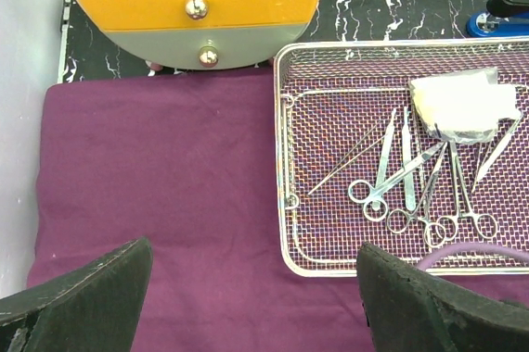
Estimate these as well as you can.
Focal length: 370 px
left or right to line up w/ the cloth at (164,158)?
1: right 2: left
2
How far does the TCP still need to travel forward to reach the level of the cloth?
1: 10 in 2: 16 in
1
